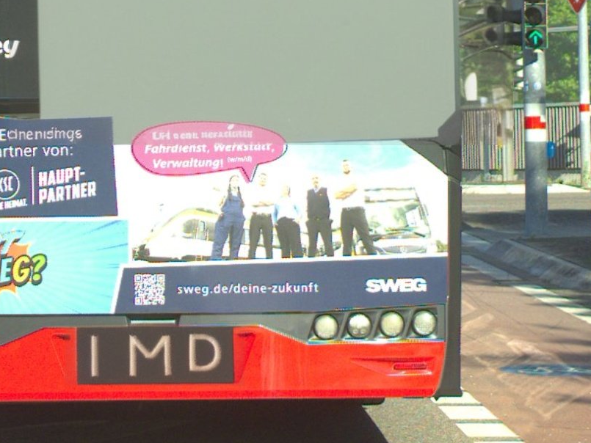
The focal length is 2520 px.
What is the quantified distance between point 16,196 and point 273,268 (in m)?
1.07

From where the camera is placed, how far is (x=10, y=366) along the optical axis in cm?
1009

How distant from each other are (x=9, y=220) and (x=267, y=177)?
105cm

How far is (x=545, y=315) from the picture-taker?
65.5 feet

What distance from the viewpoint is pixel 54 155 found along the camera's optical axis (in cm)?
1005

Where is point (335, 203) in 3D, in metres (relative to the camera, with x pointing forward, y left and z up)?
(10.12, -0.16, 0.07)

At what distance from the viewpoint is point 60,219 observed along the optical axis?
396 inches

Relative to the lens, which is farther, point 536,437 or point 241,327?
point 536,437

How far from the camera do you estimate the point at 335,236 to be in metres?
10.2

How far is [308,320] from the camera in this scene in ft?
33.1

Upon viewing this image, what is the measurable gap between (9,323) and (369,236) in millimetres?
1487

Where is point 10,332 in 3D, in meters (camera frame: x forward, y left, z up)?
(10.07, 1.14, -0.44)

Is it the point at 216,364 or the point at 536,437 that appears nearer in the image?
the point at 216,364

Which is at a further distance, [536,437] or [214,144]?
[536,437]

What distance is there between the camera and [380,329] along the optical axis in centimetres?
1020

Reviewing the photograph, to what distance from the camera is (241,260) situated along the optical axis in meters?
10.1

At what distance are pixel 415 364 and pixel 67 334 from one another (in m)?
1.40

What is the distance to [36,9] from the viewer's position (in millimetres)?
9969

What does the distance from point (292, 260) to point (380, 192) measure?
1.46 feet

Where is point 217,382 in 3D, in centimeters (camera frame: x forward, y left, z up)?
(1011, 31, -64)

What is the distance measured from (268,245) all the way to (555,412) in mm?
3737
